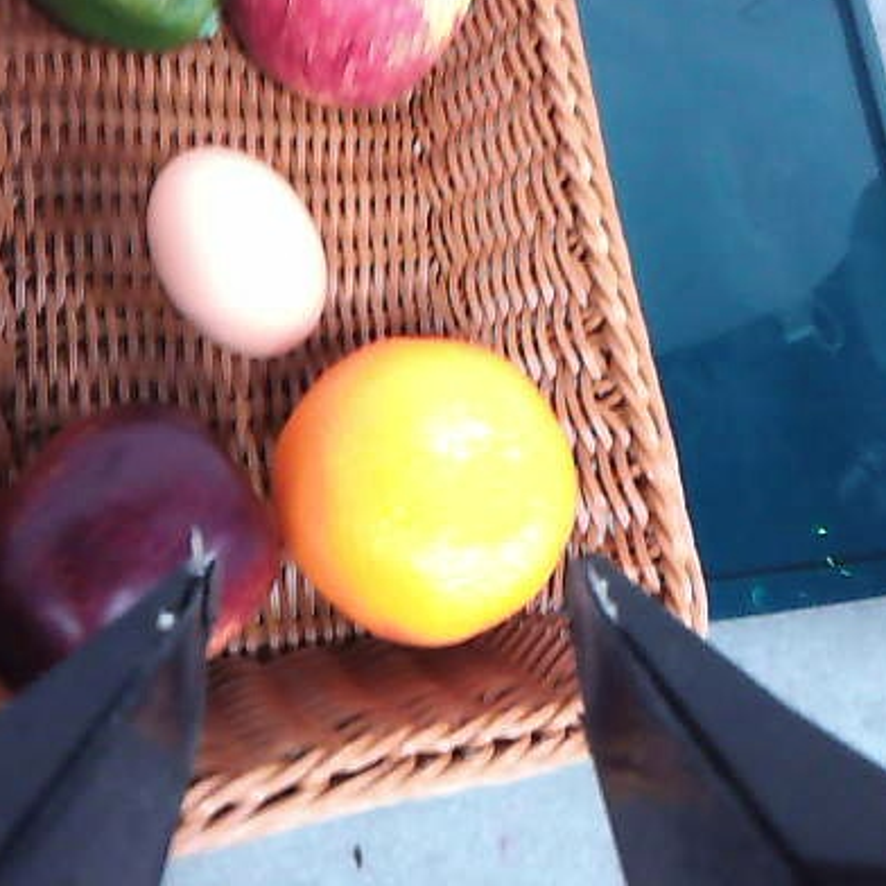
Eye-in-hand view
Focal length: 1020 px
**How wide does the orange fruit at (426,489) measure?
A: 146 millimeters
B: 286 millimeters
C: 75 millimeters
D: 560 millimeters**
C

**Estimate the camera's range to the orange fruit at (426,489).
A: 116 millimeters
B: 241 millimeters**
B

